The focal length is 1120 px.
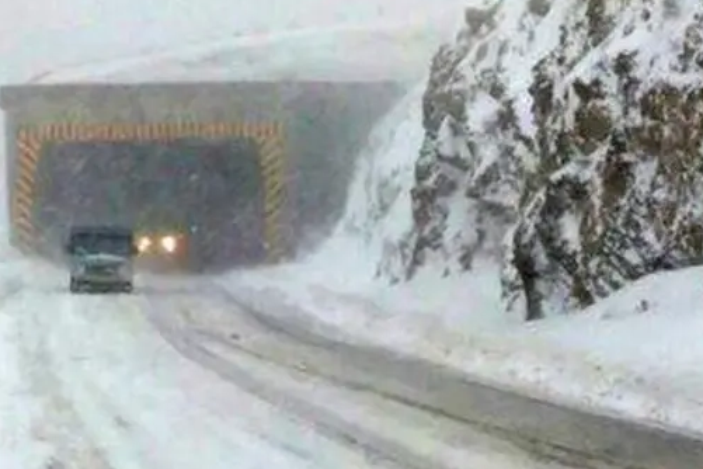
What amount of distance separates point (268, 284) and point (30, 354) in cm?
1593

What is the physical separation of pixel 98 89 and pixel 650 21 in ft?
91.0

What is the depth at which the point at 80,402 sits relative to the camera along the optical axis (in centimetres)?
1053

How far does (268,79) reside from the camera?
40729mm

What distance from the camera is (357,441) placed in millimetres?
8799

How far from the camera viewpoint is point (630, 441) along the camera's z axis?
9017 millimetres

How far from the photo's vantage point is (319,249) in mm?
38520

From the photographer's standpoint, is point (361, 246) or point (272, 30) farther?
point (272, 30)

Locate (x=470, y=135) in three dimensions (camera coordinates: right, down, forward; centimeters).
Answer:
(226, -186, 2202)

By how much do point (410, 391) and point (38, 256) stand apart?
103 ft

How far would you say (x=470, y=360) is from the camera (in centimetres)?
1444

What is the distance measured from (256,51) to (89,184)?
33.6ft

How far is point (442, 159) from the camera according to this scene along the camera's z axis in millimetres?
23339

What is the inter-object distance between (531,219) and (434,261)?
597cm

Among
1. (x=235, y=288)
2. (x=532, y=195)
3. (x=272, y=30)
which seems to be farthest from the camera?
(x=272, y=30)

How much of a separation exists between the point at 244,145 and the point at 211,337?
78.2ft

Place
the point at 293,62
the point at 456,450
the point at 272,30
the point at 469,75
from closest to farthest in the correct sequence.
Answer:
the point at 456,450, the point at 469,75, the point at 293,62, the point at 272,30

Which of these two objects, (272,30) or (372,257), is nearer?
(372,257)

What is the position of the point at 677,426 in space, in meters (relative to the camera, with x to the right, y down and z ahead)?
(2.81, 1.67, 9.78)

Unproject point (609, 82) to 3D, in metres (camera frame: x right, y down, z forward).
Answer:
(3.47, -2.03, 15.74)

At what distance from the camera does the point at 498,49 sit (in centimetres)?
2199

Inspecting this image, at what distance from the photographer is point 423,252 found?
23.3m

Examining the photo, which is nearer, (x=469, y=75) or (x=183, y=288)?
(x=469, y=75)
